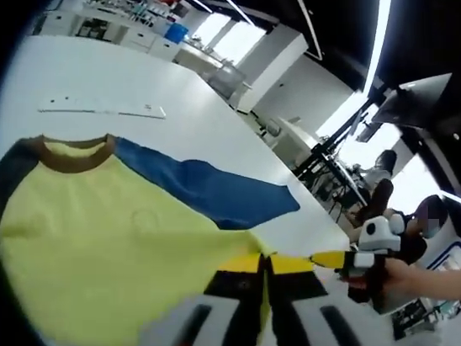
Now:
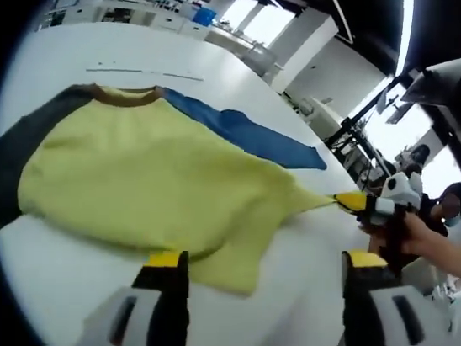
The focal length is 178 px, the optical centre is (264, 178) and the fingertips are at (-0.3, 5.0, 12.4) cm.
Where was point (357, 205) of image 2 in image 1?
[334, 264]
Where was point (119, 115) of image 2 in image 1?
[69, 184]
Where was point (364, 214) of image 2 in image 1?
[342, 269]
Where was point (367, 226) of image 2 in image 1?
[345, 277]
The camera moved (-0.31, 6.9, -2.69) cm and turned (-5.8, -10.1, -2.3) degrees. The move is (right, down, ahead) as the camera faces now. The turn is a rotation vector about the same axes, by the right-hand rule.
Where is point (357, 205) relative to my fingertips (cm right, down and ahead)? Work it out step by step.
Same point in image 1: (334, 264)
Lens distortion: too large to triangulate
Estimated depth: about 24.4 cm
Right of the camera: about 14.3 cm
Down from the camera: about 4.2 cm
Offset = (right, down, depth) - fingertips = (14.3, 4.2, 24.4) - (-0.3, 5.0, 12.4) = (14.6, -0.8, 12.0) cm
Would closing now pinch that exact spot? no
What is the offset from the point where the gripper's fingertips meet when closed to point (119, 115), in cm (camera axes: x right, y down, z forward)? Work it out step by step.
Same point in image 1: (69, 184)
Lens distortion: too large to triangulate
Estimated depth: about 16.0 cm
Right of the camera: about -18.5 cm
Down from the camera: about -8.0 cm
Offset = (right, down, depth) - fingertips = (-18.5, -8.0, 16.0) - (-0.3, 5.0, 12.4) = (-18.2, -13.0, 3.6) cm
Would closing now pinch that exact spot? no
